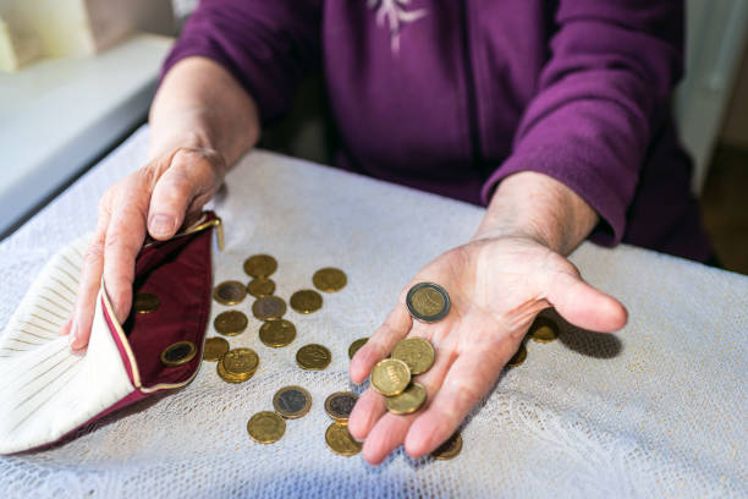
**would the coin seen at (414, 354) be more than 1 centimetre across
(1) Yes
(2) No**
(1)

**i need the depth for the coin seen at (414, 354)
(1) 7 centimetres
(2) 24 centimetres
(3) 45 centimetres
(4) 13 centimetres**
(3)

